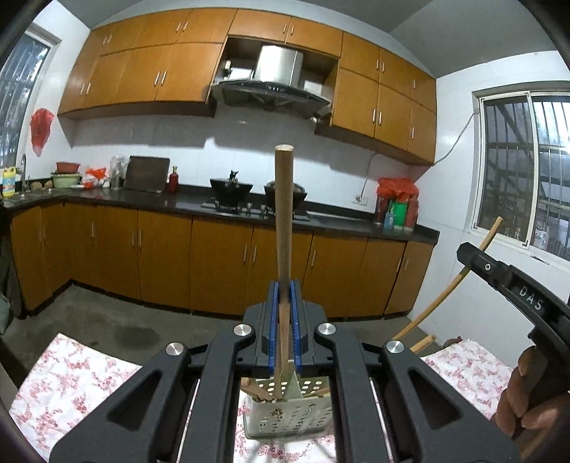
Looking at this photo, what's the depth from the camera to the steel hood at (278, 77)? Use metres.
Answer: About 1.37 m
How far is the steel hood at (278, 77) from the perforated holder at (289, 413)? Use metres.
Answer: About 1.82 m
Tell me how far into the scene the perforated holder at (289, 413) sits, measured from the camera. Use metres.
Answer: About 0.21 m
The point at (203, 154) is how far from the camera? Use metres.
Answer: About 1.69 m
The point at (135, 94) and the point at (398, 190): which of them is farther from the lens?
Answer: The point at (398, 190)
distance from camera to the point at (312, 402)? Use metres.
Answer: About 0.21 m
